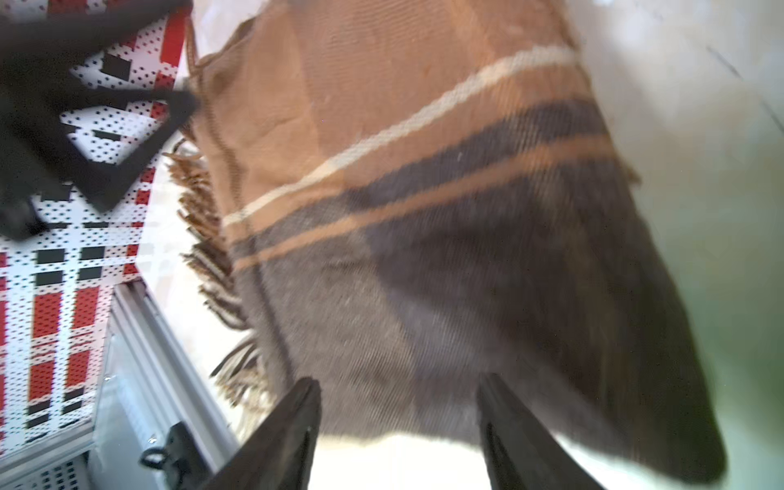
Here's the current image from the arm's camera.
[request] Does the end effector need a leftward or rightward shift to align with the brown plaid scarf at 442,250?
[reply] It's right for the brown plaid scarf at 442,250.
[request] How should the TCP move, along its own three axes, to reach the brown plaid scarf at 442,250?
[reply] You'd move 0.8 in to the right, 1.3 in up and 1.7 in forward.
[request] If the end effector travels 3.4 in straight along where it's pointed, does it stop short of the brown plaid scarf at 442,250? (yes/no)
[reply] no
